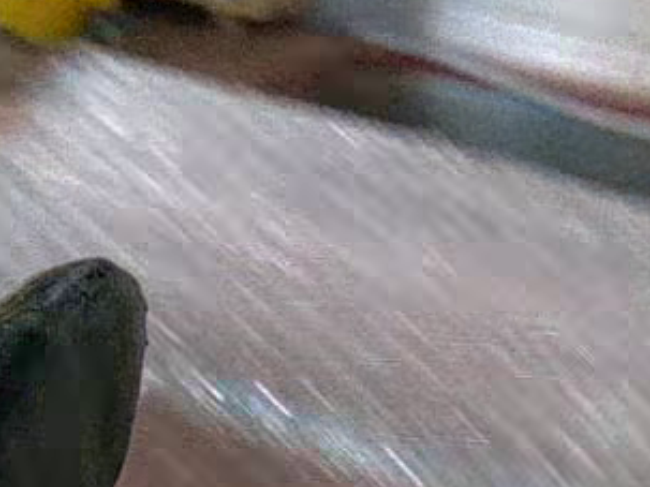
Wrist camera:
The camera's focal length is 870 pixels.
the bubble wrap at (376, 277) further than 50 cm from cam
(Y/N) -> N
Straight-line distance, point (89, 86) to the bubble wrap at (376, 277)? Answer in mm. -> approx 168 mm
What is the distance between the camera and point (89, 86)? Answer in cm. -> Depth: 36.7 cm.
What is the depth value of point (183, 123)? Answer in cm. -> Somewhere near 34.8 cm.
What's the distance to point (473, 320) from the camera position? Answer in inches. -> About 10.1 in from the camera.
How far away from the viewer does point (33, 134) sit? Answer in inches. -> 13.3 in.
